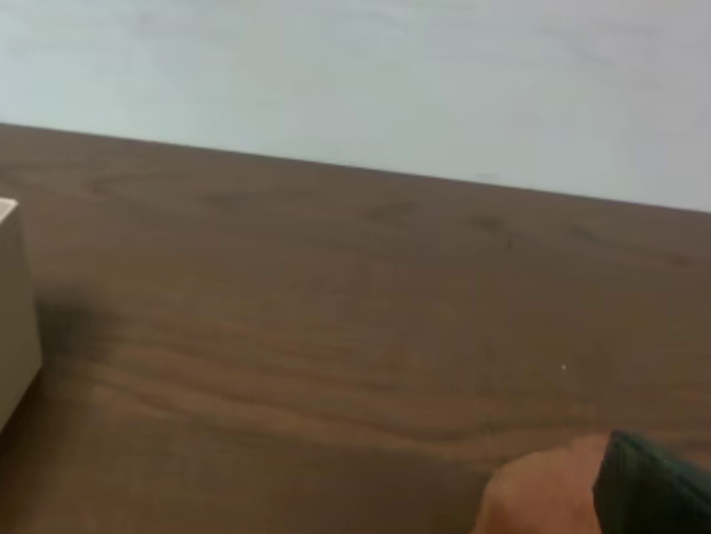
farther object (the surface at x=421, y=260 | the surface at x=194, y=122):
The surface at x=194, y=122
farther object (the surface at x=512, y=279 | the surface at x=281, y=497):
The surface at x=512, y=279
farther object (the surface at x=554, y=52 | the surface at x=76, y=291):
The surface at x=554, y=52
